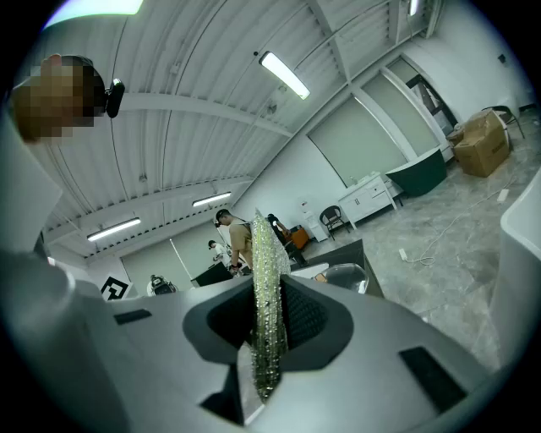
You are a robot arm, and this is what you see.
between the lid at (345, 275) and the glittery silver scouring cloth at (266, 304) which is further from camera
The lid
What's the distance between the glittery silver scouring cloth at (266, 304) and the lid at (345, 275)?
1.7 ft
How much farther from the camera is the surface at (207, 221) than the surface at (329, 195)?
5.2 ft
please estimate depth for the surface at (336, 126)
8.4 ft
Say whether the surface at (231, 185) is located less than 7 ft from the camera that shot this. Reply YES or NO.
NO
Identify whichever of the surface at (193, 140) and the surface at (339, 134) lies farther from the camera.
The surface at (339, 134)
